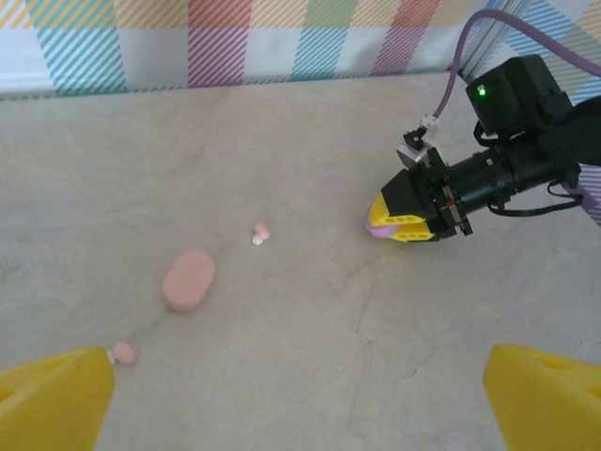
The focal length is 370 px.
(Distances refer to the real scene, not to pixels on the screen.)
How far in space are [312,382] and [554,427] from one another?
306 millimetres

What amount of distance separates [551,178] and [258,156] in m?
0.336

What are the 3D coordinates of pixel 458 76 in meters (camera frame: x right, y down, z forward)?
(0.342, -0.314, 0.765)

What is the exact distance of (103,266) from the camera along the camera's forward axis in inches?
14.35

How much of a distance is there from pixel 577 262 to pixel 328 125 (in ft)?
1.374

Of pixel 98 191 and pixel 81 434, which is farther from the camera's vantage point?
pixel 98 191

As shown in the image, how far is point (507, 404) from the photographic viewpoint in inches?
3.18

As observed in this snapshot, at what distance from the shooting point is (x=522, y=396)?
0.249ft

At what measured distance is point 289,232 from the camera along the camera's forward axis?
17.36 inches

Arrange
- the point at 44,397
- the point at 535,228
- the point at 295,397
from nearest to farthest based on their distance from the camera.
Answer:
the point at 44,397, the point at 295,397, the point at 535,228

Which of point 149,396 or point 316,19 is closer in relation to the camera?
point 149,396

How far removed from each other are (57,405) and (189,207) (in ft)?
1.193

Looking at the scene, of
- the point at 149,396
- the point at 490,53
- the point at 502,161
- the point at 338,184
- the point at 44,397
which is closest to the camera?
the point at 44,397

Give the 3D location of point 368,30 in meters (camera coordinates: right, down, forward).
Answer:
(0.125, -0.333, 0.622)

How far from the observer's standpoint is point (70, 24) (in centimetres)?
42.9

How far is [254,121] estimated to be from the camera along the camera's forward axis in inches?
21.08

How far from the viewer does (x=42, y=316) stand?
326mm

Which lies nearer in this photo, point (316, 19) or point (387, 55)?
point (316, 19)

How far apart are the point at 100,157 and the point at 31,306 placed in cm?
18.9

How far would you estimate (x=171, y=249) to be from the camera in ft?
1.287

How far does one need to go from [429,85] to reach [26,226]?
0.692 metres

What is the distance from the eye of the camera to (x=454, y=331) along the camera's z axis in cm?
41.9

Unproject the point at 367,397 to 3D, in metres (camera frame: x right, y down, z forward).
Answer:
(0.070, 0.165, 0.355)
